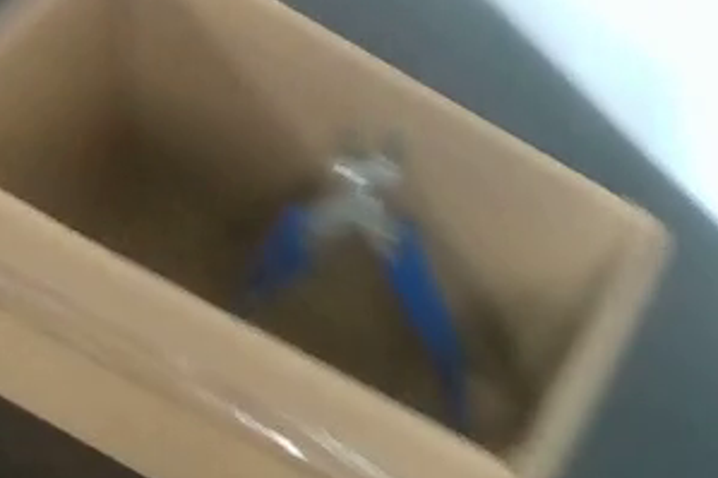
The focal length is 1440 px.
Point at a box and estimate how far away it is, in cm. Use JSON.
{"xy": [92, 166], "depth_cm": 50.0}
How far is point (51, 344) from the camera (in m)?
0.42
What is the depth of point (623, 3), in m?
0.58
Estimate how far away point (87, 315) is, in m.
0.40
